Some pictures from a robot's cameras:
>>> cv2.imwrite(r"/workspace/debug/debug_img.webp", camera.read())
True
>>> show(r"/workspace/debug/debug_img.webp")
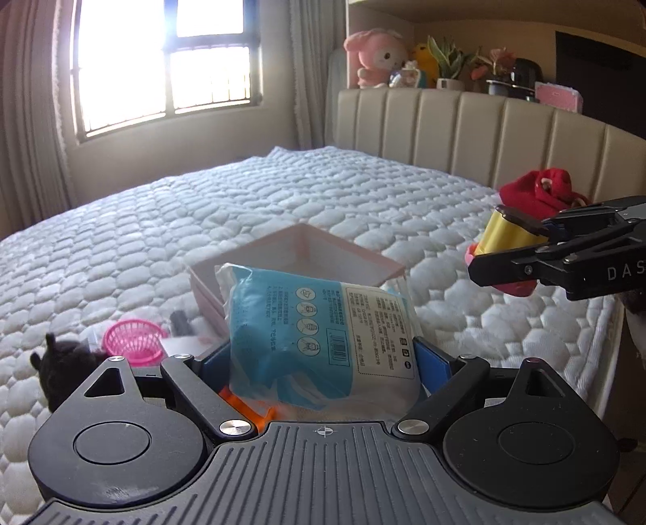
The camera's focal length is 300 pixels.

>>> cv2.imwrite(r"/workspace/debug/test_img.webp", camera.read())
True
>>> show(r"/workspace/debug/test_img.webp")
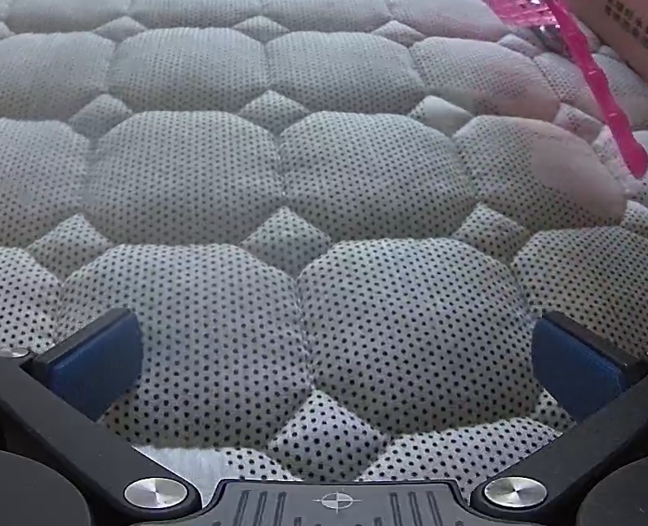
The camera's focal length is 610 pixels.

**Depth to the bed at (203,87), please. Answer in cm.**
~24.6 cm

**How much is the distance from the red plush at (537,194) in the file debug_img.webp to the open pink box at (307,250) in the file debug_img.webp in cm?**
~64.1 cm

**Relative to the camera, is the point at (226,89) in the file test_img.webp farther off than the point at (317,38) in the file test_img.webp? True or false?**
false

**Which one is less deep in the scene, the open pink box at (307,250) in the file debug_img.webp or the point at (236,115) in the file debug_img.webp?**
the open pink box at (307,250) in the file debug_img.webp

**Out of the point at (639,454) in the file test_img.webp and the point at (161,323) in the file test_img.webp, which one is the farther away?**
the point at (161,323) in the file test_img.webp

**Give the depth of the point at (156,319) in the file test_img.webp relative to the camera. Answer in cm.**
~16.7 cm

